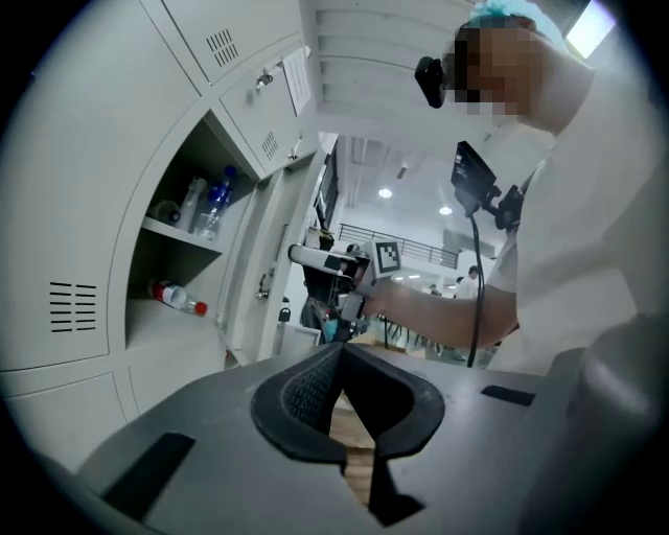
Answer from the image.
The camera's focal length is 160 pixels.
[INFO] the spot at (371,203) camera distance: 617.9 cm
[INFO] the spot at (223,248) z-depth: 39.6 cm
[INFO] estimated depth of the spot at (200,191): 38.5 cm
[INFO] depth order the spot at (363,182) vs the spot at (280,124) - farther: the spot at (363,182)
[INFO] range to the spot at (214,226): 37.3 cm
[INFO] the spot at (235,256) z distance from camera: 37.6 cm
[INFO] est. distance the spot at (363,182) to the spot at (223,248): 579.1 cm
